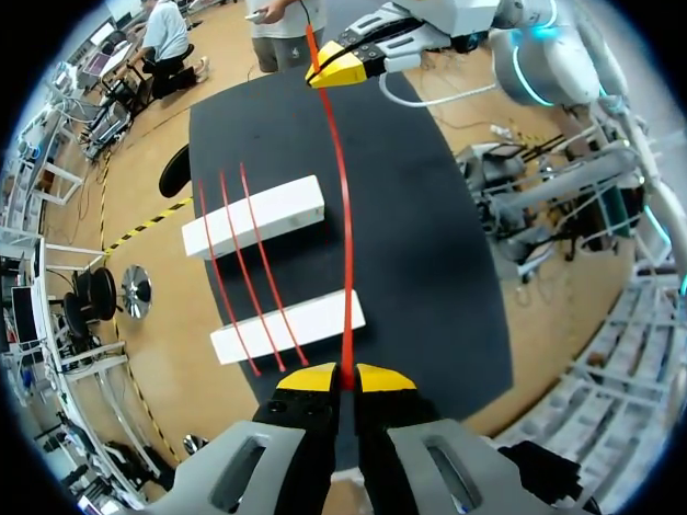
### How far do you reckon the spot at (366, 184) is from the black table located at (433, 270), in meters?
Around 0.25 m, point to point.

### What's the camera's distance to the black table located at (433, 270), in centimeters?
Close to 52 cm.

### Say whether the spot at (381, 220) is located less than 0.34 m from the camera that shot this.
no

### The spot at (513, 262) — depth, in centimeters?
I'd estimate 105 cm.

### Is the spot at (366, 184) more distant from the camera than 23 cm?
yes

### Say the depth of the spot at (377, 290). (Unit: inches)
It's roughly 20 in from the lens.

